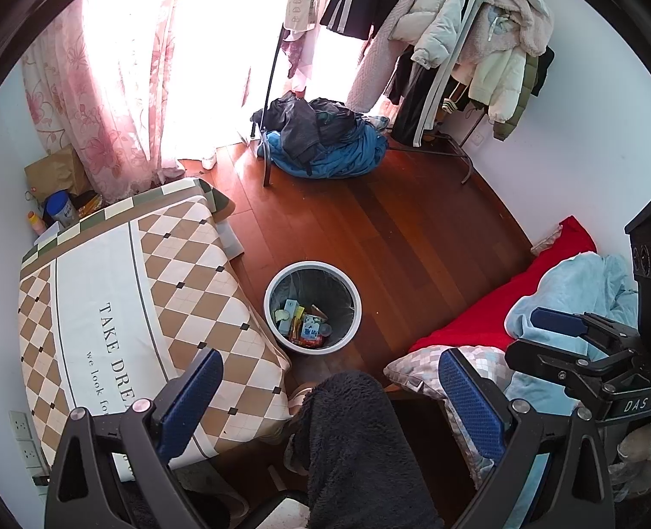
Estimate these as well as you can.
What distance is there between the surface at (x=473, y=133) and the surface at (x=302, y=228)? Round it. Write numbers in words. One hundred forty-nine centimetres
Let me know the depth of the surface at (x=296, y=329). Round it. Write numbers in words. Seventy-six centimetres
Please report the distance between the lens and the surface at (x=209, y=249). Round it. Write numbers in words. Forty-eight centimetres
